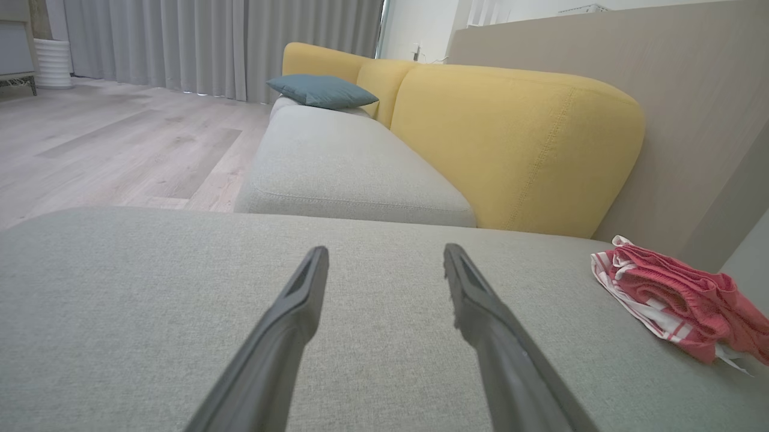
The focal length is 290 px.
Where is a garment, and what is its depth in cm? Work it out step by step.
Pixel: (679, 300)
Edge pixels: (663, 339), (702, 271)
Size in the image = sqrt((702 - 663)**2 + (339 - 271)**2) = 78 px
Real size ~ 8.7 cm
Distance from the camera = focal length * real size / size in the image = 290 * 8.7 / 78 = 32.3 cm
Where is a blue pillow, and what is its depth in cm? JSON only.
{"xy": [321, 92], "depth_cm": 156.9}
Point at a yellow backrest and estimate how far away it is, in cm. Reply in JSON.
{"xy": [516, 138], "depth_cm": 68.6}
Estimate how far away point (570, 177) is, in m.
0.659
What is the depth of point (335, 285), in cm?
30.6
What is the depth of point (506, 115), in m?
0.729
